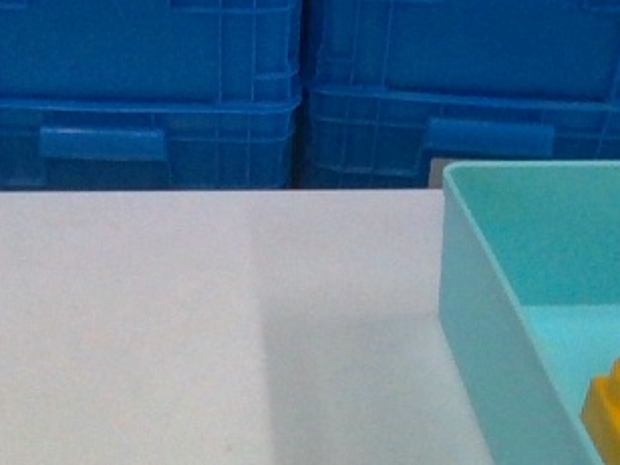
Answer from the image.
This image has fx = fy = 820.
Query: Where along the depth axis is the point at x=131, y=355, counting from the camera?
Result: 0.468 m.
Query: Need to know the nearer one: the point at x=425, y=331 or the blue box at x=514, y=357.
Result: The blue box at x=514, y=357.
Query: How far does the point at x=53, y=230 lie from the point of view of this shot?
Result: 0.574 m.
